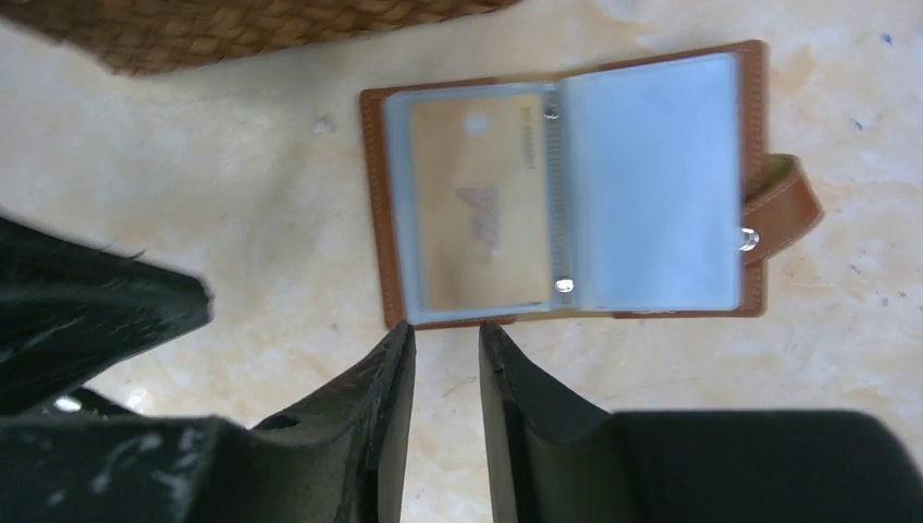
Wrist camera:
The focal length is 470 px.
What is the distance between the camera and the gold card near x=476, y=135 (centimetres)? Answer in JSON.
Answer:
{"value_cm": 19.5}
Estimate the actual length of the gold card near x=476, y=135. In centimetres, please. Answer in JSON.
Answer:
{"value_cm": 8.8}
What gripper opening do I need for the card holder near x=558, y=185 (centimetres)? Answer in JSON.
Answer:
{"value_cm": 9.9}
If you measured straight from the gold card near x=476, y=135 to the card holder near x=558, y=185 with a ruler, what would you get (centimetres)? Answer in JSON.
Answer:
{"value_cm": 4.0}
